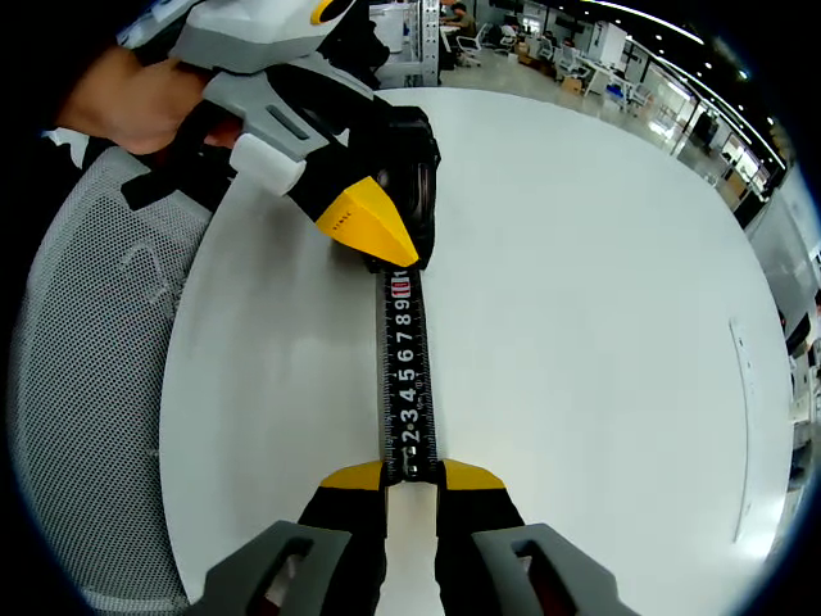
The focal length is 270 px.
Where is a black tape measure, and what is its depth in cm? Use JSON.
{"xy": [408, 426], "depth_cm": 11.3}
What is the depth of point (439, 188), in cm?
19.2
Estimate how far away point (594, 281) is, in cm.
16.1
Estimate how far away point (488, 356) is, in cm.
14.4
